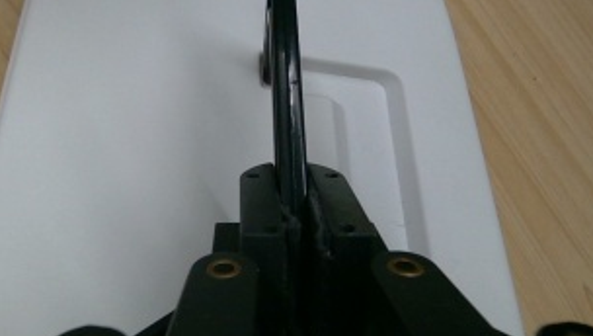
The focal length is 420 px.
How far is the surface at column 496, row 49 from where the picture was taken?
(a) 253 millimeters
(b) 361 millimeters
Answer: a
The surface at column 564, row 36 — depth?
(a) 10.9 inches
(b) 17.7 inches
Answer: a
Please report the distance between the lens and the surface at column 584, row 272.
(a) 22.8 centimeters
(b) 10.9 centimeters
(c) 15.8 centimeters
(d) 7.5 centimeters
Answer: a
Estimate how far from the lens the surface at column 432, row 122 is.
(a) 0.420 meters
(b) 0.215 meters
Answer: b
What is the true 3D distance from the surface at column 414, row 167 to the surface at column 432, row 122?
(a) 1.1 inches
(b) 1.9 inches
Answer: a
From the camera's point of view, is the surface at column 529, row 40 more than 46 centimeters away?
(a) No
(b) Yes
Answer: a
